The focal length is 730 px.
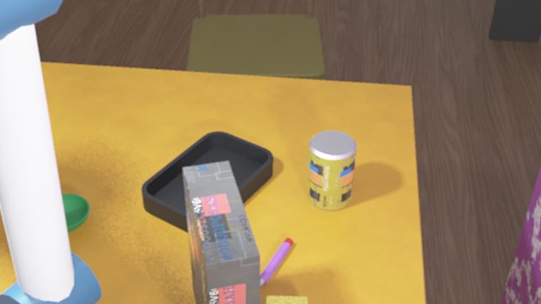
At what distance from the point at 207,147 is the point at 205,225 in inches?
18.88

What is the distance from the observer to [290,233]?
1125 mm

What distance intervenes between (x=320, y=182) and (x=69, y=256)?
18.21 inches

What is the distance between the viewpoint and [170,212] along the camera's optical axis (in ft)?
3.685

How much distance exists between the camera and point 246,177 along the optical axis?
1.229m

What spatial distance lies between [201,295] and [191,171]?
0.504ft

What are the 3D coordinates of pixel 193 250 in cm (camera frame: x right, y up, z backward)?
(-9.8, -12.6, -92.0)

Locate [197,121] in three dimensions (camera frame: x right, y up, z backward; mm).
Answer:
(-137, 57, -1366)

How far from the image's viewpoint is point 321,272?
3.480 ft

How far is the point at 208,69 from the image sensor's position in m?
2.286

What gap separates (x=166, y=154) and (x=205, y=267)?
20.68 inches

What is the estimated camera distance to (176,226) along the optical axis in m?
1.133

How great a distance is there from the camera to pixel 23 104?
2.078 feet

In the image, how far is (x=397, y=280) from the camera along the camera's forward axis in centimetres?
104.9

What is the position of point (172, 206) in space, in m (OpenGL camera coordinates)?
(-0.151, -0.085, -1.122)

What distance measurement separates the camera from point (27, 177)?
682 millimetres
